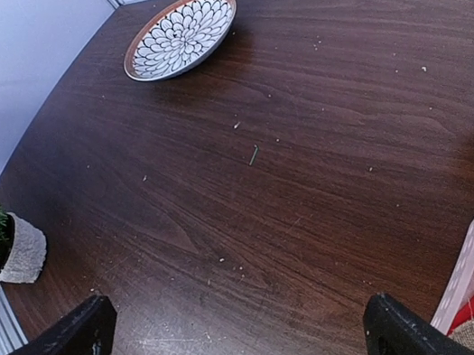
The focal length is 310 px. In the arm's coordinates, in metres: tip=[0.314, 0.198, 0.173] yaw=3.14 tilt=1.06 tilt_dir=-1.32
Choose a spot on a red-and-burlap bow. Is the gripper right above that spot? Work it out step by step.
Red-and-burlap bow: at (471, 308)
Spot straight below the gripper: (321, 323)
Offset right in the picture: about 0.120 m
Offset up in the picture: about -0.013 m, ignoring height (the point only appears above the landing spot because of the viewpoint)
Picture right, in the arm's axes = (cos(yaw), sin(yaw)) = (cos(3.14), sin(3.14)) = (-1.000, 0.002)
Picture up, in the arm's axes = (-sin(yaw), cos(yaw)) = (-0.002, -1.000)
Move = offset right * picture right + offset up * picture up = 0.120 * (-1.000, 0.002) + (-0.013) * (-0.002, -1.000) = (-0.120, 0.013) m
New position = tip + move = (0.314, 0.198) + (-0.120, 0.013) = (0.194, 0.211) m
Distance to move = sqrt((-0.120)^2 + 0.013^2) = 0.121 m
Lined up (within 0.02 m)? 0.121 >= 0.02, so no
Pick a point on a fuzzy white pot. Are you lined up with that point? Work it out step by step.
Fuzzy white pot: at (24, 263)
Spot straight below the gripper: (321, 323)
Offset right in the picture: about -0.399 m
Offset up in the picture: about 0.065 m
Picture right, in the arm's axes = (cos(yaw), sin(yaw)) = (cos(3.14), sin(3.14)) = (-1.000, 0.002)
Picture up, in the arm's axes = (-sin(yaw), cos(yaw)) = (-0.002, -1.000)
Move = offset right * picture right + offset up * picture up = -0.399 * (-1.000, 0.002) + 0.065 * (-0.002, -1.000) = (0.399, -0.066) m
New position = tip + move = (0.314, 0.198) + (0.399, -0.066) = (0.713, 0.132) m
Distance to move = sqrt(0.399^2 + (-0.066)^2) = 0.404 m
Lined up (within 0.02 m)? 0.404 >= 0.02, so no
